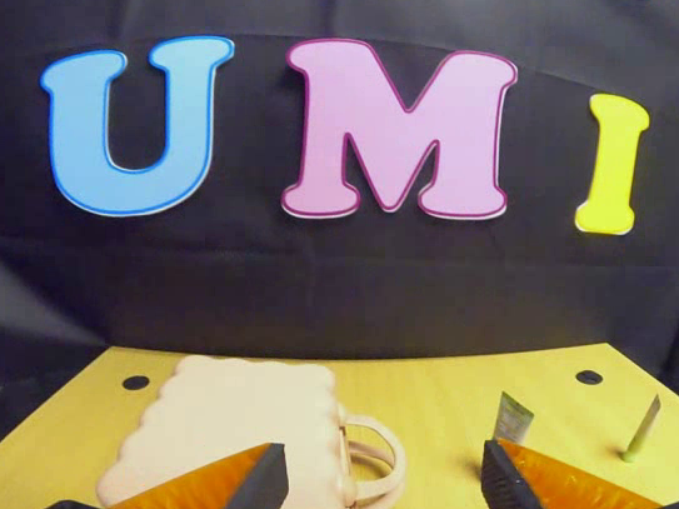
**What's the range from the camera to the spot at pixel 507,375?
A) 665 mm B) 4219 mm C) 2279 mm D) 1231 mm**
A) 665 mm

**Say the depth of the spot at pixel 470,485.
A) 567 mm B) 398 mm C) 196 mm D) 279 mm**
B) 398 mm

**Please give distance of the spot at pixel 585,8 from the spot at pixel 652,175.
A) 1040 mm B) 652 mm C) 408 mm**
C) 408 mm

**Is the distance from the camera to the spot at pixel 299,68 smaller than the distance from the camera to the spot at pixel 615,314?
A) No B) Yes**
B) Yes

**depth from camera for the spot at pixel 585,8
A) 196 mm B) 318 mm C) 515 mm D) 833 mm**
C) 515 mm

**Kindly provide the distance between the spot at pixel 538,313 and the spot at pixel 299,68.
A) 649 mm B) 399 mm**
A) 649 mm

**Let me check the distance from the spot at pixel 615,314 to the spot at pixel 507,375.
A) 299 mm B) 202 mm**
A) 299 mm

